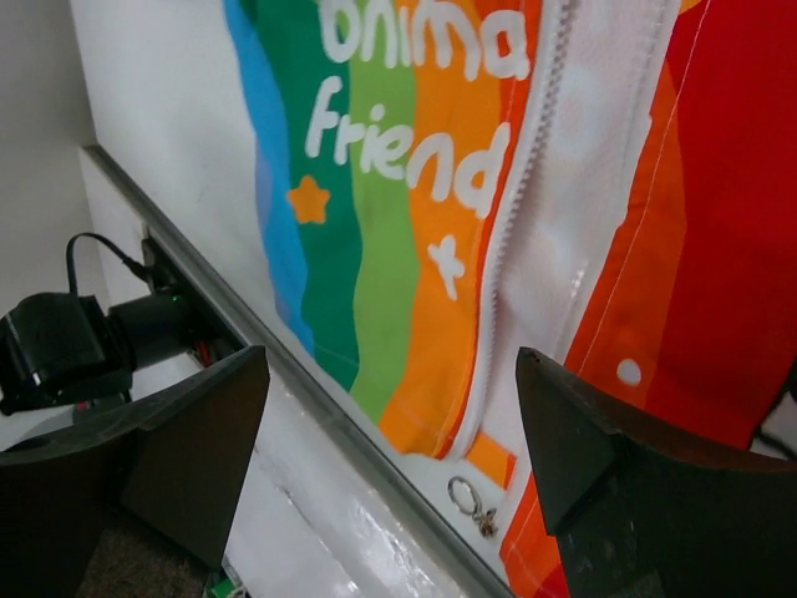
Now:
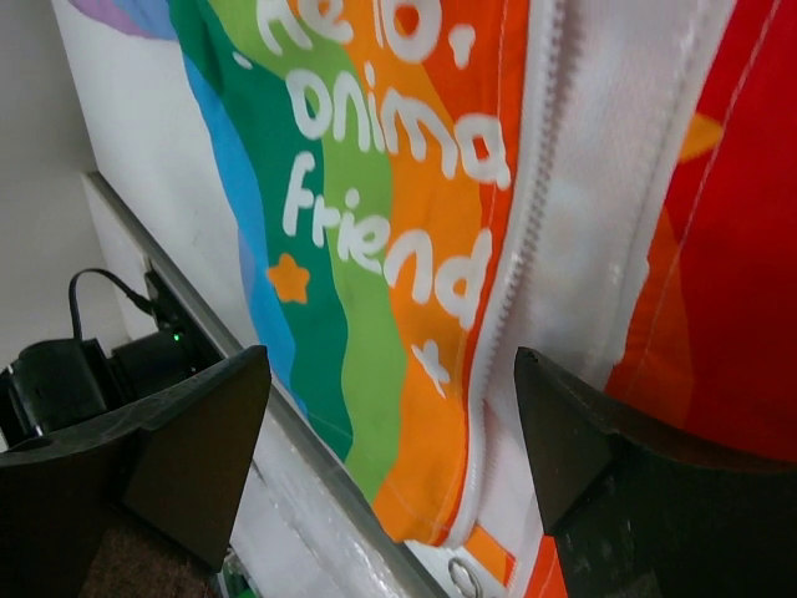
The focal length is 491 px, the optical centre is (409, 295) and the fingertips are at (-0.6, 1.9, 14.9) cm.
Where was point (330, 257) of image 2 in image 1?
[352, 173]
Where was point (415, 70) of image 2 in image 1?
out of view
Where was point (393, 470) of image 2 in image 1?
[400, 385]
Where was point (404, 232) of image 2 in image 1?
[426, 136]
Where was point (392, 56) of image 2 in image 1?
out of view
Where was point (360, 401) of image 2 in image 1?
[370, 320]
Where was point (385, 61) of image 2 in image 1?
out of view
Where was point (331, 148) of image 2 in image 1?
[358, 69]
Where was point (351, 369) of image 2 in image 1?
[364, 285]
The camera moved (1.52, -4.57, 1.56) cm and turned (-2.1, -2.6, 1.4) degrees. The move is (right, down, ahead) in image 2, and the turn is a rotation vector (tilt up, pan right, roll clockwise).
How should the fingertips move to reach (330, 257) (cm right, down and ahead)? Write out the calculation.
Match in image 1: (352, 173)
Lens distortion: small
Without the rotation = (352, 173) rotated by (2.1, 2.6, -1.4) degrees = (371, 155)
Disparity in y = 155 − 257 = -102 px
Pixels from centre = 155 − 295 = -140 px
Depth = (focal length × move down − pixels from centre × move ahead) / disparity = (491 × (-4.57) − (-140) × 1.56) / (-102) = (-2243.87 − (-218.4)) / (-102) = -2025.47 / (-102) = 19.9 cm
Right of the camera = (x − centre x) × depth / focal length = (330 − 409) × 19.9 / 491 = -3.2 cm
Down from the camera = (y − centre y) × depth / focal length = (257 − 295) × 19.9 / 491 = -1.5 cm
From the fingertips = (right, down, depth) − fingertips = (-3.2, -1.5, 19.9) − (-0.6, 1.9, 14.9) = (-2.6, -3.4, 5.0) cm
Between the fingers? no
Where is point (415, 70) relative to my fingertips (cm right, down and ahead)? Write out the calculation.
Match in image 1: out of view, so can't triangulate
Estimated depth ≈ 13.1 cm
Right of the camera = (x − centre x) × depth / focal length = (415 − 409) × 13.1 / 491 = 0.2 cm
Down from the camera = (y − centre y) × depth / focal length = (70 − 295) × 13.1 / 491 = -6.0 cm
From the fingertips = (right, down, depth) − fingertips = (0.2, -6.0, 13.1) − (-0.6, 1.9, 14.9) = (0.8, -7.9, -1.8) cm
Between the fingers? no
